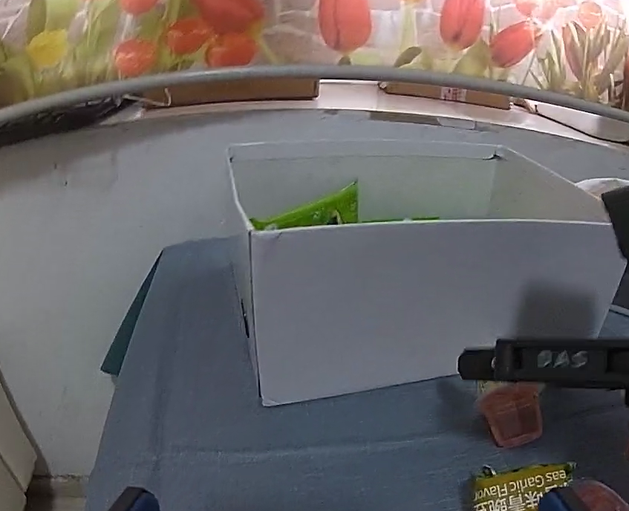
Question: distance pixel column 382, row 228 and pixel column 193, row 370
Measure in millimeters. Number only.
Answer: 168

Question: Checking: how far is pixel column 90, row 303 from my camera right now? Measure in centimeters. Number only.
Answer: 61.2

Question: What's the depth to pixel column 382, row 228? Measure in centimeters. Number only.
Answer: 23.7

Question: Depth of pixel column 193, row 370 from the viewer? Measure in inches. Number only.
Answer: 12.1

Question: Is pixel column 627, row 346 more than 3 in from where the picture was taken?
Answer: Yes

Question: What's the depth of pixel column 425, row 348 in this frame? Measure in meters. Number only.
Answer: 0.286

